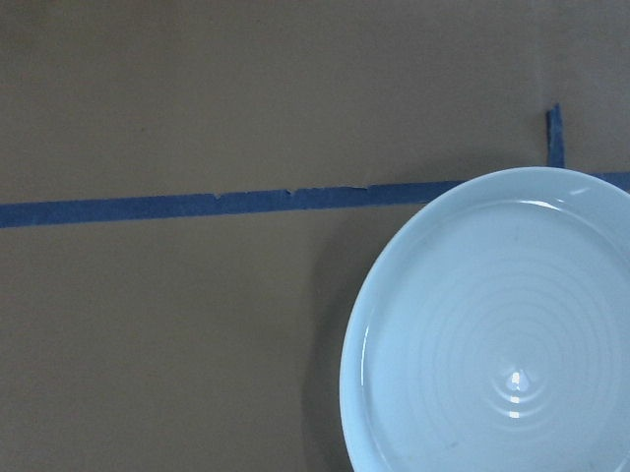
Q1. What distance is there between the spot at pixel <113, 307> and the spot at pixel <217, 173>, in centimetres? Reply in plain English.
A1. As the crow flies, the spot at pixel <113, 307> to the spot at pixel <217, 173> is 7.2 cm.

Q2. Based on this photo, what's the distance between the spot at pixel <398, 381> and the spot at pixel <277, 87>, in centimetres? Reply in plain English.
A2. A straight line from the spot at pixel <398, 381> to the spot at pixel <277, 87> would be 14.2 cm long.

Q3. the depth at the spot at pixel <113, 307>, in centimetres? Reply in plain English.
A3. The spot at pixel <113, 307> sits 19.5 cm from the camera.

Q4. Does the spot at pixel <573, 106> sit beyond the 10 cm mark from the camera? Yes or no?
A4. yes

